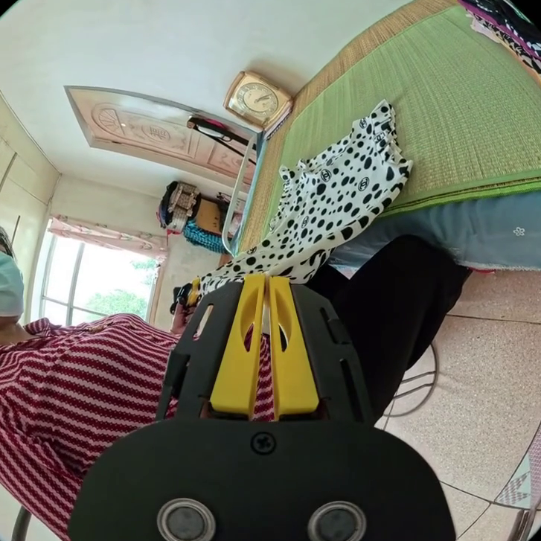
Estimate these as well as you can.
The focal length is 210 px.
[request] Estimate depth: the surface at (x=195, y=274). (in m)
[reply] Around 3.3 m
[request] Estimate depth: the surface at (x=216, y=137). (in m)
[reply] Around 1.5 m
[request] Estimate depth: the surface at (x=170, y=173). (in m)
[reply] Around 2.3 m
[request] Estimate depth: the surface at (x=187, y=120). (in m)
[reply] Around 1.5 m
[request] Estimate depth: the surface at (x=215, y=222). (in m)
[reply] Around 2.8 m
[request] Estimate depth: the surface at (x=296, y=184). (in m)
[reply] Around 0.8 m
